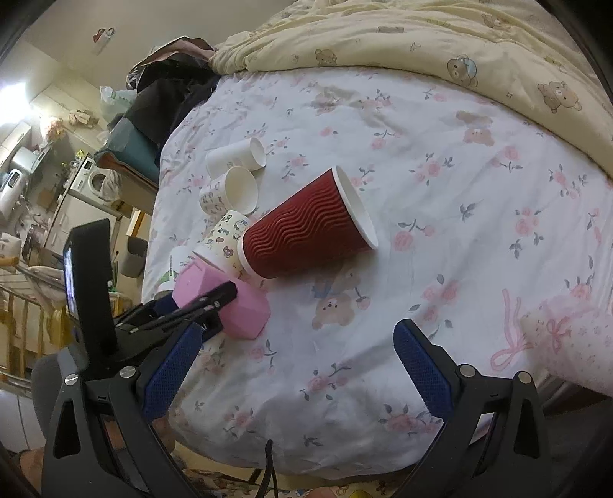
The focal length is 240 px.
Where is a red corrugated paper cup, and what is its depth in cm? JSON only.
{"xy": [324, 223], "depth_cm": 19.0}
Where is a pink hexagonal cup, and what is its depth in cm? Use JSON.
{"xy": [245, 315], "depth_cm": 23.7}
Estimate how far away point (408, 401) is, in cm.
15.0
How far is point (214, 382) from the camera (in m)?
0.253
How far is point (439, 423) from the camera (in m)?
0.128
